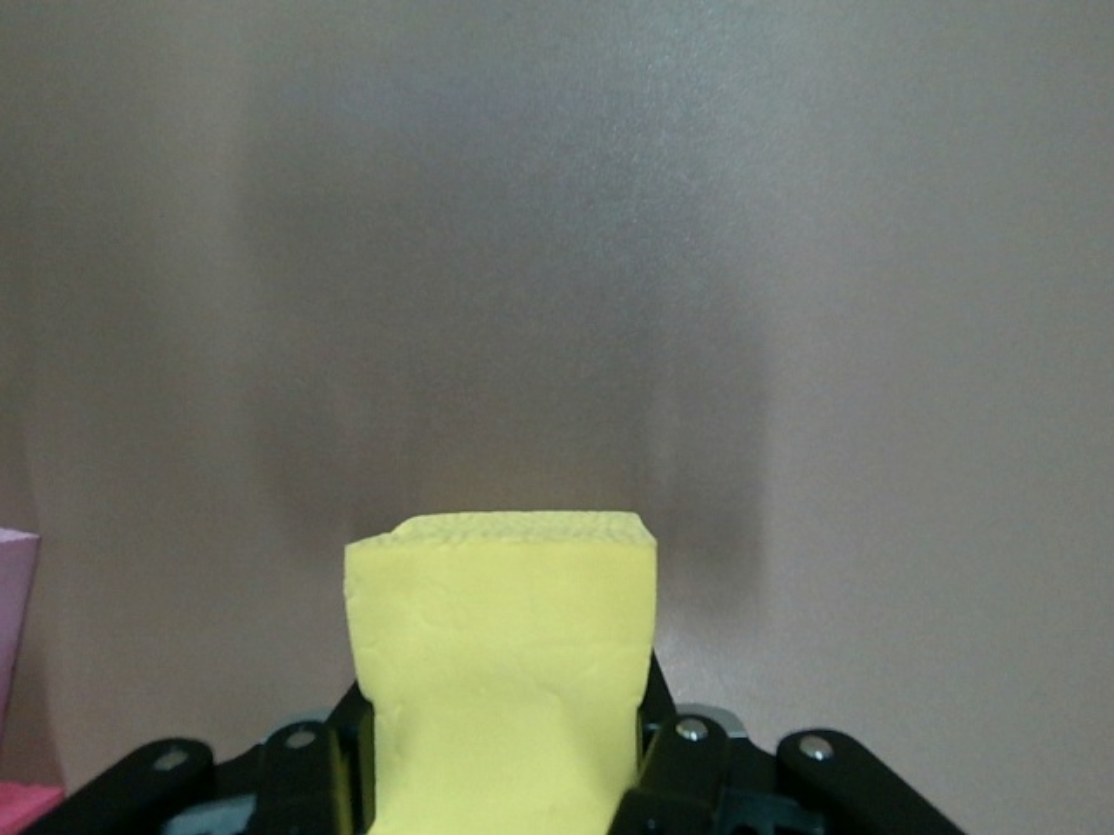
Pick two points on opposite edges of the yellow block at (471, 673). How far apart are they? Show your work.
True size: about 5.4 cm
Endpoints: (357, 673), (646, 673)
Size in the image = 646 - 357 = 289 px
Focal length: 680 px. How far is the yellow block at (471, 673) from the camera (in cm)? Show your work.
Distance = focal length * true size / size in the image = 680 * 5.4 / 289 = 12.7 cm
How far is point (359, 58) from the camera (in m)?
0.193
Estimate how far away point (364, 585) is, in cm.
12.2
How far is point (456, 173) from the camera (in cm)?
19.0
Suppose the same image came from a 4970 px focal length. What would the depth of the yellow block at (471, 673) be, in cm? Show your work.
Distance = focal length * true size / size in the image = 4970 * 5.4 / 289 = 92.9 cm
